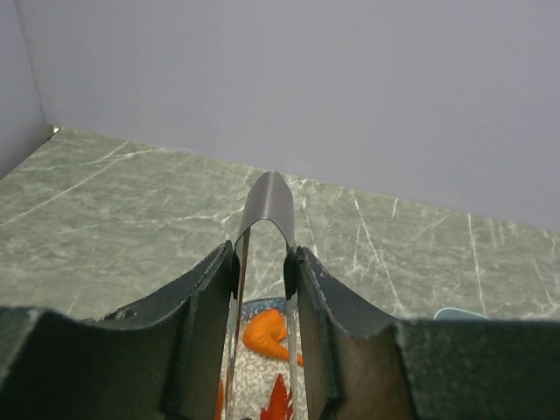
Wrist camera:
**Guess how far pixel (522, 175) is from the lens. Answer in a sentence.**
The photo places pixel (522, 175) at a depth of 60.9 cm.

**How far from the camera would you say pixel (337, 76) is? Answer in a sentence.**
The camera is separated from pixel (337, 76) by 52.9 cm.

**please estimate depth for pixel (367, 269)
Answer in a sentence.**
Pixel (367, 269) appears at a camera distance of 50.0 cm.

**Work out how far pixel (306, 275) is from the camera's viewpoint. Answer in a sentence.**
Pixel (306, 275) is at a depth of 11.0 cm.

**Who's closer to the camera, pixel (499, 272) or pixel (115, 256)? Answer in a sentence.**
Depth-wise, of pixel (499, 272) and pixel (115, 256), the nearer is pixel (115, 256).

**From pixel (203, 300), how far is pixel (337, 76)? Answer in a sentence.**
Pixel (337, 76) lies at a distance from pixel (203, 300) of about 50.8 cm.

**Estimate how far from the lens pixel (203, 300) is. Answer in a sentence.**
The distance between the lens and pixel (203, 300) is 9.1 cm.

